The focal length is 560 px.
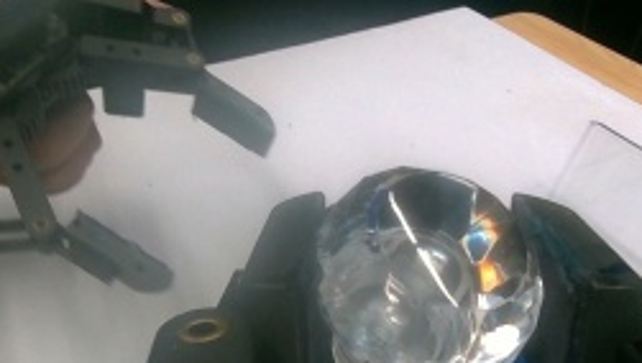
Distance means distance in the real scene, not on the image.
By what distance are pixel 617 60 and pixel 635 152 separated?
362 mm

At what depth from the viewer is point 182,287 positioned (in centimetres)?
30.7

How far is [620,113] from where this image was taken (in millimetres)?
434

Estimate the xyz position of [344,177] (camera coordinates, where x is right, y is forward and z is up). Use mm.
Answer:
(17, 379, 2)

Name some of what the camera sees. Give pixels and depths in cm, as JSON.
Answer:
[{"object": "stamp", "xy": [425, 279], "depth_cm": 7.8}]

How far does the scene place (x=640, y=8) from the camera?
1390mm

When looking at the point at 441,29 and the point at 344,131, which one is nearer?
the point at 344,131

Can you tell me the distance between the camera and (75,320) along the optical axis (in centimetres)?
29.2

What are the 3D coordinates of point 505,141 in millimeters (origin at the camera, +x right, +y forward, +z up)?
(138, 407, 30)

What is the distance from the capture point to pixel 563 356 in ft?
0.245

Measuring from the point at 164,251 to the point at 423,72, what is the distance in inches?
11.02

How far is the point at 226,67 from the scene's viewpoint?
51.0cm

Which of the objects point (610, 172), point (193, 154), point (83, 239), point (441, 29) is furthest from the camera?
point (441, 29)

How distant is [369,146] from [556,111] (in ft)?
0.530

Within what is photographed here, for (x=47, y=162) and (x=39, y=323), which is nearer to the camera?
(x=47, y=162)

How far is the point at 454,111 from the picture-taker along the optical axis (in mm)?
443

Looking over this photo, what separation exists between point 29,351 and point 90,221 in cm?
11.2

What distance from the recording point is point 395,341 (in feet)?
0.250
